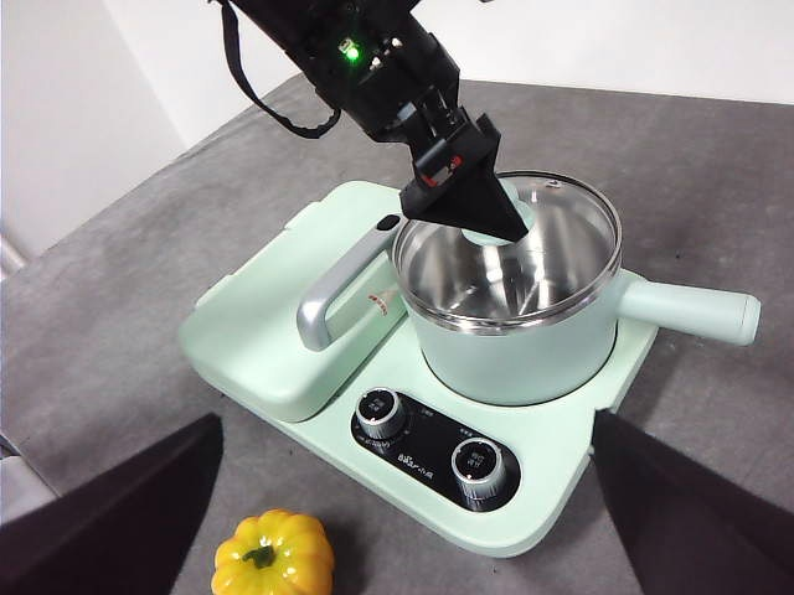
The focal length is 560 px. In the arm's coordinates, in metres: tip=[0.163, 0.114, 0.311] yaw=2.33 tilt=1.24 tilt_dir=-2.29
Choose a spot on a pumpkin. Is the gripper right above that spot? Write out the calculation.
Pumpkin: at (274, 559)
Going straight down, the gripper lands: below the picture
Error right in the picture ≈ -0.155 m
Error up in the picture ≈ 0.092 m
Picture right, in the arm's axes = (cos(yaw), sin(yaw)) = (cos(2.33), sin(2.33)) = (-0.688, 0.725)
Picture up, in the arm's axes = (-sin(yaw), cos(yaw)) = (-0.725, -0.688)
Move = error right · picture right + error up · picture up = -0.155 · (-0.688, 0.725) + 0.092 · (-0.725, -0.688) = (0.040, -0.176) m
Target = tip + move = (0.163, 0.114) + (0.040, -0.176) = (0.203, -0.062) m
Distance to move = √(0.040² + (-0.176)²) = 0.180 m
Lined up (within 0.02 m)? 0.180 ≥ 0.02, so no
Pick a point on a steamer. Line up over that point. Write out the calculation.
Steamer: at (515, 348)
Going straight down, the gripper lands: below the picture
Error right in the picture ≈ 0.025 m
Error up in the picture ≈ 0.172 m
Picture right, in the arm's axes = (cos(yaw), sin(yaw)) = (cos(2.33), sin(2.33)) = (-0.688, 0.725)
Picture up, in the arm's axes = (-sin(yaw), cos(yaw)) = (-0.725, -0.688)
Move = error right · picture right + error up · picture up = 0.025 · (-0.688, 0.725) + 0.172 · (-0.725, -0.688) = (-0.142, -0.100) m
Target = tip + move = (0.163, 0.114) + (-0.142, -0.100) = (0.021, 0.014) m
Distance to move = √((-0.142)² + (-0.100)²) = 0.174 m
Lined up before moving (within 0.02 m)? 0.174 ≥ 0.02, so no
